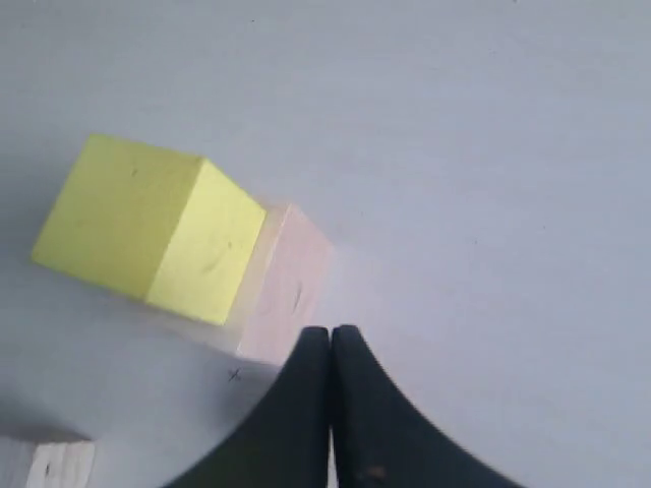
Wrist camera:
Q: Camera distance of the surface at x=153, y=338? Reply in plain English.
A: Approximately 13.0 inches.
Q: Is it the surface at x=628, y=226 or the surface at x=343, y=20 that's farther from the camera? Reply in plain English.
A: It's the surface at x=343, y=20.
Q: How far away does the surface at x=447, y=280 sit from the point where this was shot? Reply in plain English.
A: I'd say 11.2 inches.
Q: What depth does the camera see the surface at x=538, y=330 at? Reply in plain English.
A: It's 10.4 inches away.
Q: What is the depth value of the surface at x=437, y=73? Reply in plain English.
A: Its depth is about 12.8 inches.
Q: What is the depth value of the surface at x=141, y=172? Reply in plain English.
A: 7.7 inches from the camera.
